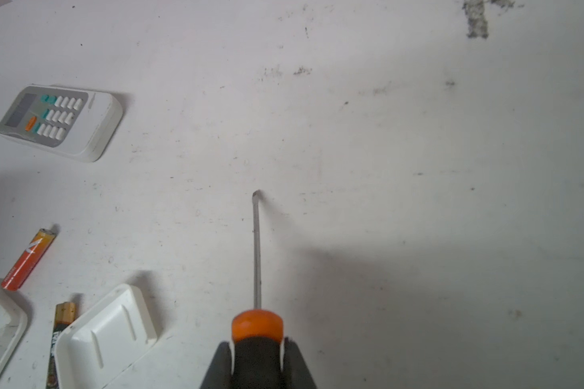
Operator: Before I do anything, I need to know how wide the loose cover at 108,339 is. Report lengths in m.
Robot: ~0.038 m
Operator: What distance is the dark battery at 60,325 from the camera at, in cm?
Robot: ~15.7 cm
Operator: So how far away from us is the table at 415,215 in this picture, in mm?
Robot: ~126 mm
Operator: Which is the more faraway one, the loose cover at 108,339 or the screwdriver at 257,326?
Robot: the loose cover
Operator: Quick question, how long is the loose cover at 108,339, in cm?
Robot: ~5.8 cm
